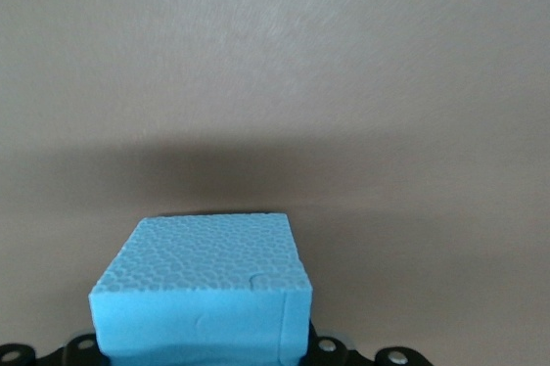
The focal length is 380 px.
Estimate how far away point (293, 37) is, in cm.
15.6
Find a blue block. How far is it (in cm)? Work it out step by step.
Location: (196, 288)
Edges: (92, 290), (311, 288)
Size in pixels = √((311 − 92)² + (290 − 288)²) = 219 px
Actual size ≈ 6.1 cm
Depth = focal length × actual size ÷ size in pixels = 380 × 6.1 ÷ 219 = 10.6 cm
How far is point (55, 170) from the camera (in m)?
0.168
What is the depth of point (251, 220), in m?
0.156
